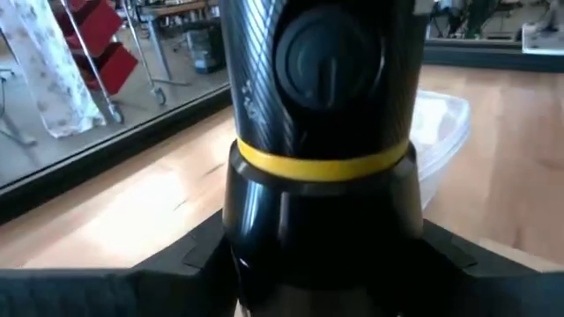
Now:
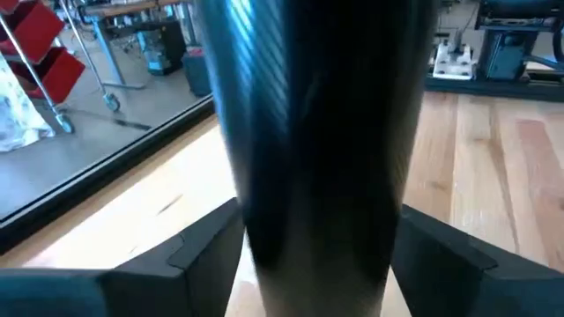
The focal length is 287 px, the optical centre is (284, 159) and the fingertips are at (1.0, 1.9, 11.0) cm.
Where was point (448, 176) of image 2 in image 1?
[559, 154]
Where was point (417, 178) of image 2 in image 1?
[521, 155]
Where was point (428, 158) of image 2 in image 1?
[529, 135]
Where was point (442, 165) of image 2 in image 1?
[549, 143]
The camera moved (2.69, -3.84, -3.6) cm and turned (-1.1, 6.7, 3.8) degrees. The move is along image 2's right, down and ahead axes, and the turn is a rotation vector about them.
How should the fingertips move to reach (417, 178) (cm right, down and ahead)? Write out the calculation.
Same point in image 1: (521, 155)
Lens distortion: small
Without the rotation = (521, 155) rotated by (1.1, -6.7, -3.8) degrees = (469, 137)
Disparity in x = 469 - 417 = 52 px
Pixels from centre = 469 - 284 = 185 px
Depth = (focal length × move right - pixels from centre × move ahead) / disparity = (287 × 2.69 - 185 × (-3.6)) / 52 = (772.03 - (-666)) / 52 = 1438.03 / 52 = 27.7 cm
Right of the camera ≈ 13.0 cm
Down from the camera ≈ 1.8 cm
From the fingertips = (right, down, depth) - fingertips = (13.0, 1.8, 27.7) - (1.0, 1.9, 11.0) = (12.0, -0.1, 16.7) cm
Between the fingers? no
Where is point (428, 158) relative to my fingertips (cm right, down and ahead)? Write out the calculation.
Same point in image 1: (529, 135)
Lens distortion: small
Without the rotation = (529, 135) rotated by (1.1, -6.7, -3.8) degrees = (474, 118)
Disparity in x = 474 - 428 = 46 px
Pixels from centre = 474 - 284 = 190 px
Depth = (focal length × move right - pixels from centre × move ahead) / disparity = (287 × 2.69 - 190 × (-3.6)) / 46 = (772.03 - (-684)) / 46 = 1456.03 / 46 = 31.7 cm
Right of the camera ≈ 16.1 cm
Down from the camera ≈ -0.2 cm
From the fingertips = (right, down, depth) - fingertips = (16.1, -0.2, 31.7) - (1.0, 1.9, 11.0) = (15.1, -2.1, 20.7) cm
Between the fingers? no
